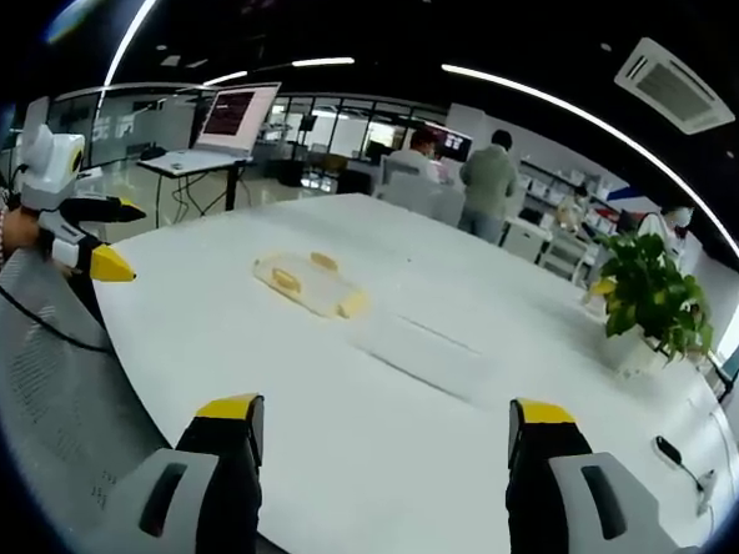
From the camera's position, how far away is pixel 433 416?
0.26m

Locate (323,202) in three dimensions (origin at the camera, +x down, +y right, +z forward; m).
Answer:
(-0.282, -0.173, 0.967)

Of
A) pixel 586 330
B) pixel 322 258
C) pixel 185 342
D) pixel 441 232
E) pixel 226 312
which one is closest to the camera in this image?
pixel 185 342

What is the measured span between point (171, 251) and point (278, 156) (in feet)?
18.15

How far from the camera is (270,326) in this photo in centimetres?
32.4

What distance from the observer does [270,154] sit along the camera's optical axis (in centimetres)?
492.4

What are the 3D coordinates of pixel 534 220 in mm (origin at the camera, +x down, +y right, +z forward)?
(-1235, 3482, 4726)

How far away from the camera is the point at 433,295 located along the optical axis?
1.673 ft

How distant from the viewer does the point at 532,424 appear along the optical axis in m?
0.07

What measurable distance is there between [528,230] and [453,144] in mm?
1513

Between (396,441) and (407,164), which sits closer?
(396,441)

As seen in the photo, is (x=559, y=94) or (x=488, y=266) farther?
(x=559, y=94)

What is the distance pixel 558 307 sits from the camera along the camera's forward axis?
2.088 feet

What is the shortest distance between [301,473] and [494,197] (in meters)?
2.61

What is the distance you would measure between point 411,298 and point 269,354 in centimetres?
27.9

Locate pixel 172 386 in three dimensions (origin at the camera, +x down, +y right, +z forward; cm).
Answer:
(10.9, -20.2, 19.7)

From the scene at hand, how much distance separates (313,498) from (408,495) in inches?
3.18

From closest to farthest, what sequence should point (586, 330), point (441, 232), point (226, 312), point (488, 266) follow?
point (226, 312) → point (586, 330) → point (488, 266) → point (441, 232)

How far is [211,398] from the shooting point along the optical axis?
0.20m

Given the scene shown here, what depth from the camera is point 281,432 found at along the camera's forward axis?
0.20m

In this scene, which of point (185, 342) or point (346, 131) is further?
point (346, 131)

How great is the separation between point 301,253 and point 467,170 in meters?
2.39

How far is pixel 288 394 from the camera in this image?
24.1cm
